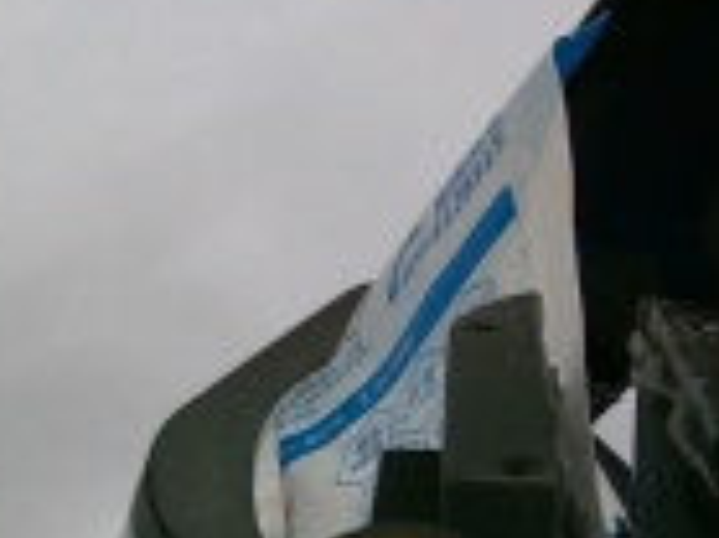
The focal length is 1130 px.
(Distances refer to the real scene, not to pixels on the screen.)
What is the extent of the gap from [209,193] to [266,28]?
76 millimetres

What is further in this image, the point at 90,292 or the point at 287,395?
the point at 90,292

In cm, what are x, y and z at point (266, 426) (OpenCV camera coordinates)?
(-1.4, 2.5, 18.0)

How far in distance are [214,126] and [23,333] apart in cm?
9.0

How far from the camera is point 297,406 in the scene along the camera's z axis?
0.587 ft

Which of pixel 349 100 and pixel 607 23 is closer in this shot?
pixel 607 23

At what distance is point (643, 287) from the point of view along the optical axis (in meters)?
0.199

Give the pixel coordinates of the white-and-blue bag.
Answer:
(468, 276)

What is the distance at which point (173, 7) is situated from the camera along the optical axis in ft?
1.175

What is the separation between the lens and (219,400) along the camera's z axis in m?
0.180

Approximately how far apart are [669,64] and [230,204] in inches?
6.17

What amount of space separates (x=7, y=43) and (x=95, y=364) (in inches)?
4.17

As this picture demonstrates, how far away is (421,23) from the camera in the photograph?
0.394 m

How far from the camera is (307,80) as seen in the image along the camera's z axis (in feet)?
1.172

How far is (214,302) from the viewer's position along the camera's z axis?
295mm

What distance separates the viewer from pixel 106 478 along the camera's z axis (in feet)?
0.837

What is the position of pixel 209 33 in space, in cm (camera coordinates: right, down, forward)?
(-4.4, -7.1, 35.6)

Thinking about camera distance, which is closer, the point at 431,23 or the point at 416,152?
the point at 416,152
